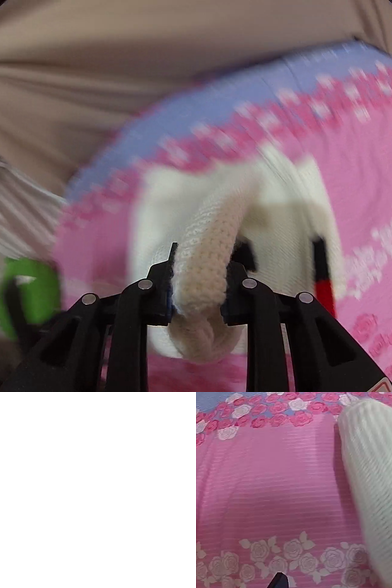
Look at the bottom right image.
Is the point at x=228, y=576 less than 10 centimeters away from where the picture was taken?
nope
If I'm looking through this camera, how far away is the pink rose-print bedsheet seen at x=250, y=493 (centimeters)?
25.2 centimeters or so.
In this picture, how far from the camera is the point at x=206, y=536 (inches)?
The point at x=206, y=536 sits about 9.2 inches away.
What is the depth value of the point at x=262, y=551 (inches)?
8.4 inches.
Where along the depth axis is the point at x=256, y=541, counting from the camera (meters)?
Its depth is about 0.221 meters.
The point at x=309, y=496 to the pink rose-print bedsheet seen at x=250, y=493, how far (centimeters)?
About 7.7 centimeters, straight-line.
